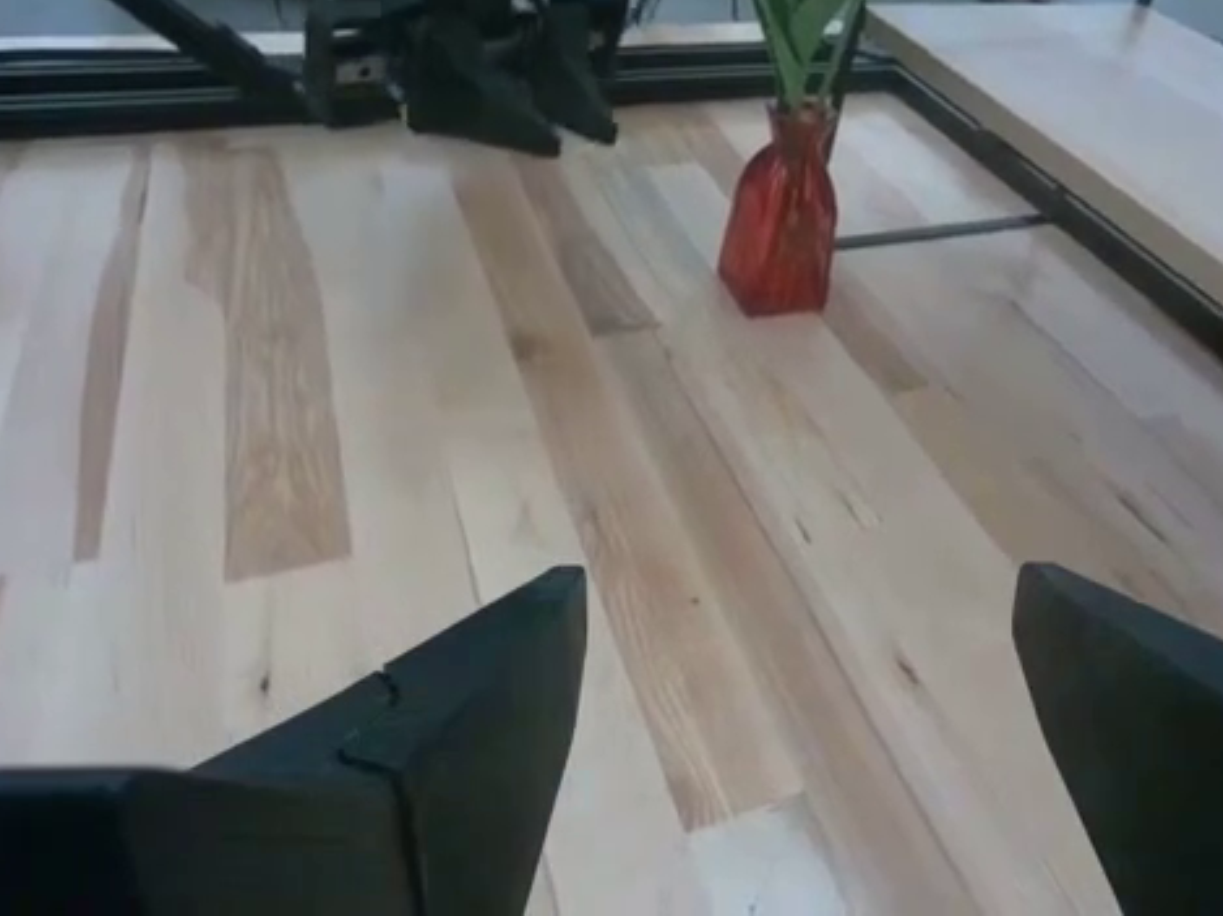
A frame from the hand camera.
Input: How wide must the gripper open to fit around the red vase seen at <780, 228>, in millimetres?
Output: 58 mm
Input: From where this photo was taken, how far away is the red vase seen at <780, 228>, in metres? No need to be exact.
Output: 0.46 m
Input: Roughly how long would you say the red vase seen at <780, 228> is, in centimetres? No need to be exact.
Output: 11 cm
